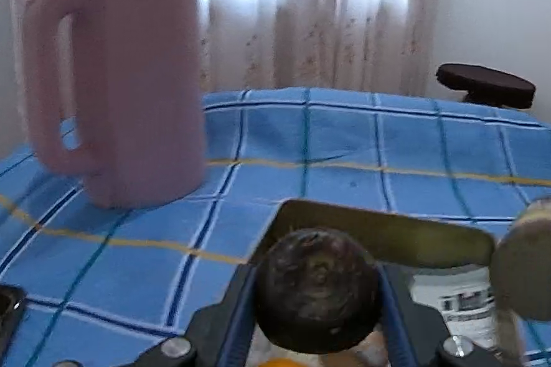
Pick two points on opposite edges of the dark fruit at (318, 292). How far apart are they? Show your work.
Actual span: about 3.8 cm
Edge pixels: (318, 227), (318, 354)
Apparent span = 354 - 227 = 127 px
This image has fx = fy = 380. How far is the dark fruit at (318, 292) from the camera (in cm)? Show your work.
Distance = focal length * actual span / apparent span = 380 * 3.8 / 127 = 11.4 cm
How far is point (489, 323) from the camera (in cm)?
20.7
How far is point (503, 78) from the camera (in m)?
2.04
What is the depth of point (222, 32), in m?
1.14
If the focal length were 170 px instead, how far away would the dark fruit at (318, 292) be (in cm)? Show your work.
Distance = focal length * actual span / apparent span = 170 * 3.8 / 127 = 5.1 cm
